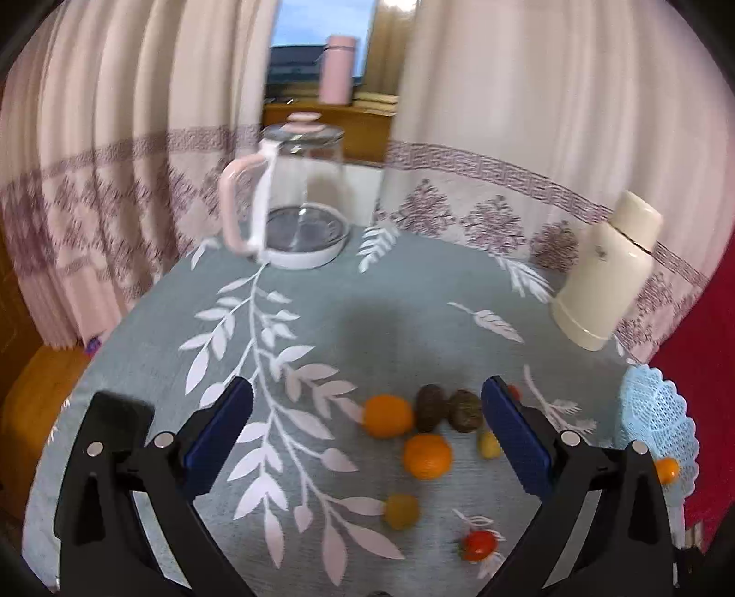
From the lens, the cream flask at x=603, y=274 is about 29.8 centimetres away.
The actual distance between the grey leaf-patterned tablecloth at x=321, y=331 and the cream flask at x=603, y=274 is close to 39.1 centimetres.
From the lens, the pink handle at x=229, y=199 is about 27.9 centimetres away.
Between pixel x=272, y=111 and pixel x=581, y=325, the nearer to the camera turns out to be pixel x=581, y=325.
The distance between the lens and the grey leaf-patterned tablecloth at x=321, y=331 is 30.2 centimetres.
The camera sees pixel x=503, y=267 at a depth of 46.7 centimetres.
Of pixel x=418, y=94 and pixel x=273, y=450, the one farther from the camera is pixel x=418, y=94.
